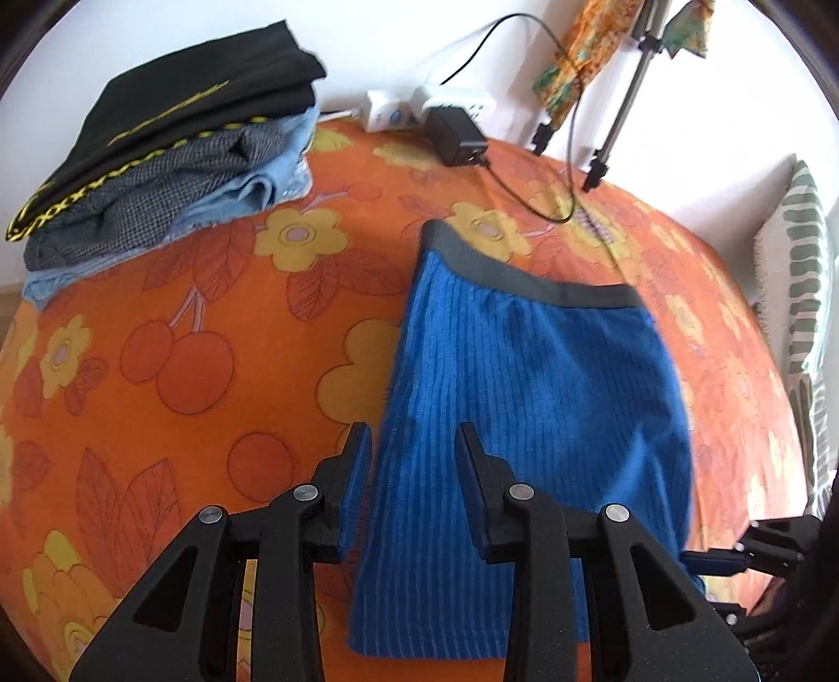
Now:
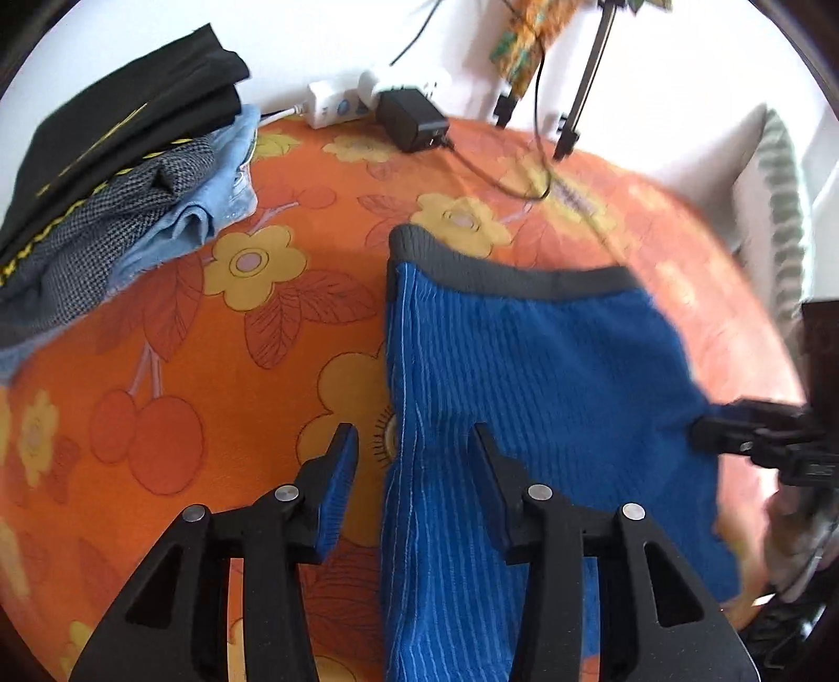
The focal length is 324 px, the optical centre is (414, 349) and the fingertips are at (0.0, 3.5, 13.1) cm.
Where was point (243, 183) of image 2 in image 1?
[303, 167]
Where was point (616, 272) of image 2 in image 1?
[622, 290]
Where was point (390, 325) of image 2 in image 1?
[410, 301]
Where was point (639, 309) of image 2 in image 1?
[637, 324]
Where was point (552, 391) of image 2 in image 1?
[547, 382]
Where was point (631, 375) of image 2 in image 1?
[621, 381]
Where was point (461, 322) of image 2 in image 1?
[471, 308]
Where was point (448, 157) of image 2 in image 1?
[484, 174]
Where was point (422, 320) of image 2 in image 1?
[436, 300]
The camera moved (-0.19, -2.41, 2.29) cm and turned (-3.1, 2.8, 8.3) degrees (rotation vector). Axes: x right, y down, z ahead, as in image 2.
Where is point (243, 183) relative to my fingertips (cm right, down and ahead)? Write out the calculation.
Match in image 1: (303, 167)
Lens distortion: large, but it mostly cancels out here
Corrected for the turn = (303, 167) rotated by (3.1, -2.8, -8.3) degrees = (253, 160)
Parallax in y = 160 - 183 = -23 px
Pixels from centre = 160 - 349 = -189 px
Depth = (focal length · move down - pixels from centre · move ahead) / parallax = (324 · (-2.41) - (-189) · 2.29) / (-23) = (-780.84 - (-432.81)) / (-23) = -348.03 / (-23) = 15.1 cm
Right of the camera ≈ -9.9 cm
Down from the camera ≈ -9.6 cm
Offset = (right, down, depth) - fingertips = (-9.9, -9.6, 15.1) - (0.0, 3.5, 13.1) = (-9.9, -13.1, 2.0) cm
Between the fingers? no
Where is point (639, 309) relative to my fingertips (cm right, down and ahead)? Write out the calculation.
Match in image 1: (637, 324)
Lens distortion: too large to triangulate
Depth ≈ 16.6 cm
Right of the camera ≈ 14.1 cm
Down from the camera ≈ -2.5 cm
Offset = (right, down, depth) - fingertips = (14.1, -2.5, 16.6) - (0.0, 3.5, 13.1) = (14.1, -6.0, 3.5) cm
Between the fingers? no
